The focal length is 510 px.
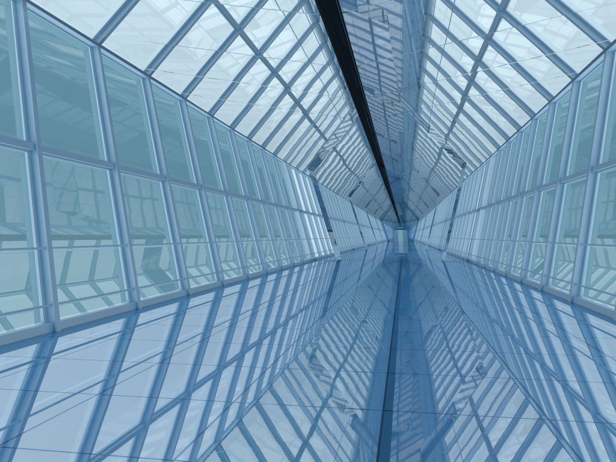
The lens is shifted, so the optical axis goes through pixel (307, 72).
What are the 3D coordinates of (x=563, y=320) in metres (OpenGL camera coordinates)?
(3.41, -3.31, -6.80)

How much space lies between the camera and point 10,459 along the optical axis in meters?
2.58

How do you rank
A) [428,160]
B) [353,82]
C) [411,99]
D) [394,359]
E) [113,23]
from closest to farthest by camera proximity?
[394,359] < [113,23] < [353,82] < [411,99] < [428,160]

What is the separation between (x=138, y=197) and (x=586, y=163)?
2712 centimetres

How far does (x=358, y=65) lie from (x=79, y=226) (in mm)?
35564

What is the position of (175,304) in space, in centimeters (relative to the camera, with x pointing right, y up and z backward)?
(-219, -385, -846)

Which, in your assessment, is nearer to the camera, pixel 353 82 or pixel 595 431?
pixel 595 431

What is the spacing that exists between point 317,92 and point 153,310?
4.57 metres

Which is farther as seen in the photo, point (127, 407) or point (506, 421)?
point (127, 407)

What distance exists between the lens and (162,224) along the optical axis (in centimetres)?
3174

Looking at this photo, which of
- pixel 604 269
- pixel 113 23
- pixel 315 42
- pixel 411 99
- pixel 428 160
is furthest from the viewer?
pixel 604 269

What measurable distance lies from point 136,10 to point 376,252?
31517mm

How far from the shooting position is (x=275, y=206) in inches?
784

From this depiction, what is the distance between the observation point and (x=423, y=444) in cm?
275

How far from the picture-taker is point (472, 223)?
22.7 metres

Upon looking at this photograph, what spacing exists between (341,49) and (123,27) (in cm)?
349

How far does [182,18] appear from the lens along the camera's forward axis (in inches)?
280

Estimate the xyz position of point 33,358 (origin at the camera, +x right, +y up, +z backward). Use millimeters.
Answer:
(-2537, -2647, -4715)

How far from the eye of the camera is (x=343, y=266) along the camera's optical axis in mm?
18986

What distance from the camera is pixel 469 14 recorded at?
6.76 metres

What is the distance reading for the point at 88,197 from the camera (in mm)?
37273

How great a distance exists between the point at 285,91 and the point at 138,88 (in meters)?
33.0

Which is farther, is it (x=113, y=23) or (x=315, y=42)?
(x=113, y=23)
